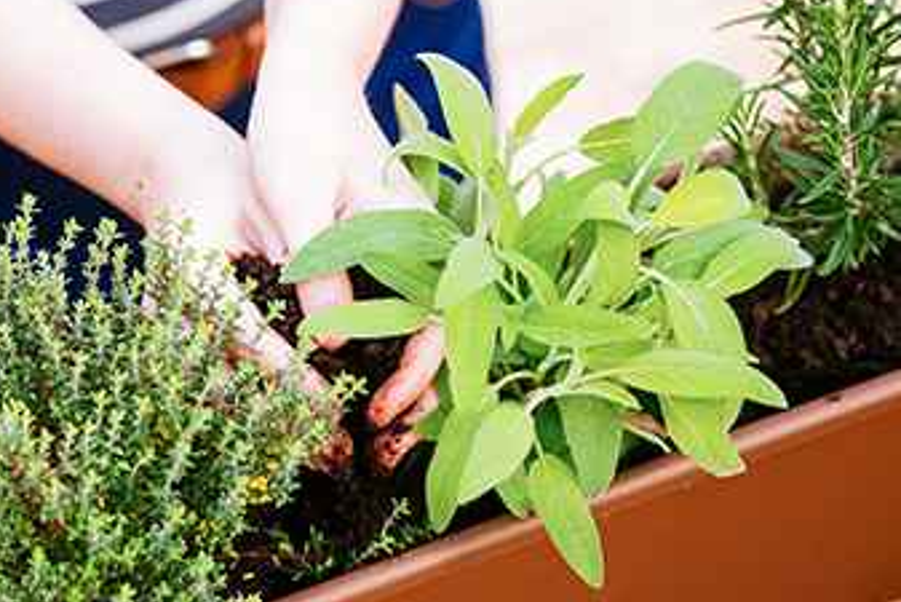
If I'm looking through this camera, how far away is the herb plant near (568, 298) in meters? Leave out the unit.
0.768

Work out how far the small green leaflet near (699, 375) is from the camera's viewpoint. [meters] Leave out the unit.
0.735

How much distance separates the camera from the spot at pixel (832, 298) in meters? Leave out the unit.
0.855

how far between the small green leaflet near (699, 375) and the herb plant near (568, 298)
[meters] Leave out the unit.
0.056

Depth reading at the spot at pixel (298, 175) in meters? Leave out the unit.
0.847

the depth at the spot at pixel (319, 113) in meters? Leave out the unit.
0.882

What's the camera's distance to the spot at pixel (870, 528) in meters? Leave out the unit.
0.818

